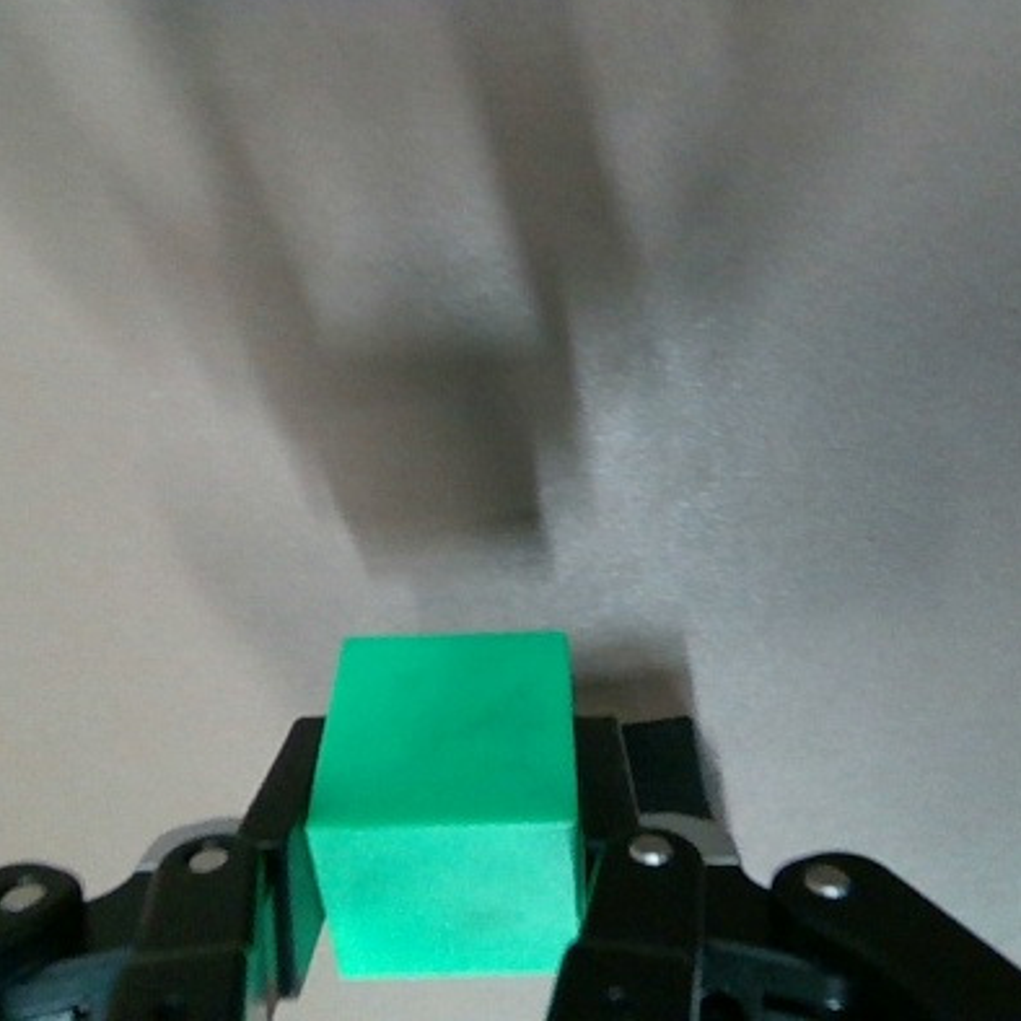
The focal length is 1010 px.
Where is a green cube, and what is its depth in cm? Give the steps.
Position in the image: (444, 814)
Edges: (311, 809), (575, 802)
Apparent span = sqrt((575 - 311)^2 + (809 - 802)^2) = 264 px
True span ≈ 3.4 cm
Depth = focal length * true span / apparent span = 1010 * 3.4 / 264 = 13.0 cm
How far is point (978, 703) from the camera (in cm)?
21.5
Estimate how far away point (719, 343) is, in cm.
16.6
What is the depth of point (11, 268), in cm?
15.7
